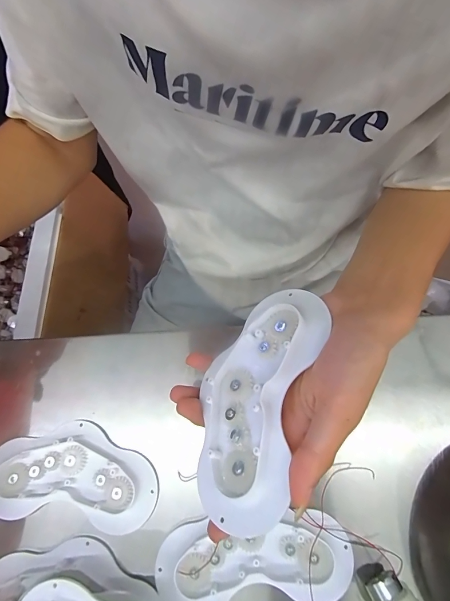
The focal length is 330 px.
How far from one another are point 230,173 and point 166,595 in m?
0.377

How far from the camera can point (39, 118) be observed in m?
0.290

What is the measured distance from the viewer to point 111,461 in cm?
27.7

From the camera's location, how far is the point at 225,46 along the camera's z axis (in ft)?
0.668

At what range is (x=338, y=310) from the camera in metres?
0.215

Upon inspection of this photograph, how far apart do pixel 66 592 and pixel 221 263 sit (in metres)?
0.343

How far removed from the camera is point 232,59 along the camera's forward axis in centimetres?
21.0

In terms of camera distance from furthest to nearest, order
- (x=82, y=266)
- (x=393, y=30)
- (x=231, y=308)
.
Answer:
(x=82, y=266) > (x=231, y=308) > (x=393, y=30)

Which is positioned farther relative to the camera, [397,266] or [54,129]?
[54,129]

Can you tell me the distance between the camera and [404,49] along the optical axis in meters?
0.191

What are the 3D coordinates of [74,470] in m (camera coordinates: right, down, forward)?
(-0.131, 0.148, 0.279)

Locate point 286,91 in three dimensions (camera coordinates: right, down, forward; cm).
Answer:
(4.2, -14.2, 22.3)

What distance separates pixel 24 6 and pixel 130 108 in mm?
91

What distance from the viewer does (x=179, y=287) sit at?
0.471m

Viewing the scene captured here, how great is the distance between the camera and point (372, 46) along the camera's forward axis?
19.1 cm

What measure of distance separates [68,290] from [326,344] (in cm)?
49.1

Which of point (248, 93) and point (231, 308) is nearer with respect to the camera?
point (248, 93)

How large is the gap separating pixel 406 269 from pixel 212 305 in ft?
0.835

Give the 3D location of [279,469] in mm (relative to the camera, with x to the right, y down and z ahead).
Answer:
(30, 95, 183)

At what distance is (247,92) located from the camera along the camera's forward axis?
0.231 meters

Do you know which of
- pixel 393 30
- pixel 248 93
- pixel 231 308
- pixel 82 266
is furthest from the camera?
pixel 82 266

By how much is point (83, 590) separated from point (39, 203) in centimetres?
32.7
